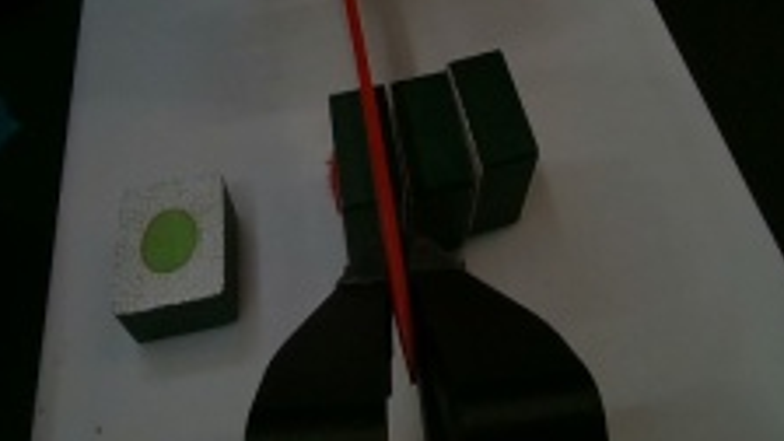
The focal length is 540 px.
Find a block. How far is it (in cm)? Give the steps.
Location: (176, 239)
Edges: (117, 259), (236, 259)
Apparent span = 236 - 117 = 119 px
Real span ≈ 4.2 cm
Depth = focal length · real span / apparent span = 540 · 4.2 / 119 = 19.1 cm
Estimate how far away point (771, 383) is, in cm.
18.3
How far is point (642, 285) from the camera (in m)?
0.200
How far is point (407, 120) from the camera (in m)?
0.188
